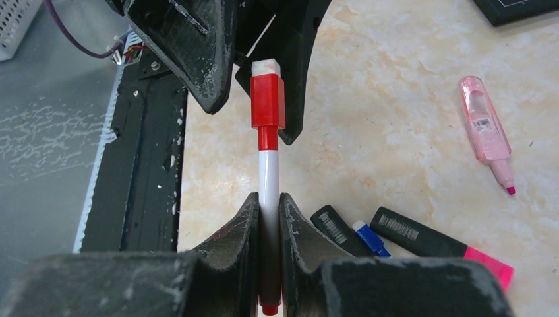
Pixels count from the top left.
Q1. From this vantage point, how far off is the translucent pink pen near (488, 138)?
A1. about 10.3 in

Q2. Next: overall length of the translucent pink pen near (488, 138).
A2. about 4.6 in

Q3. How far back from the lens is the pink cap near (503, 272)?
A3. about 8.3 in

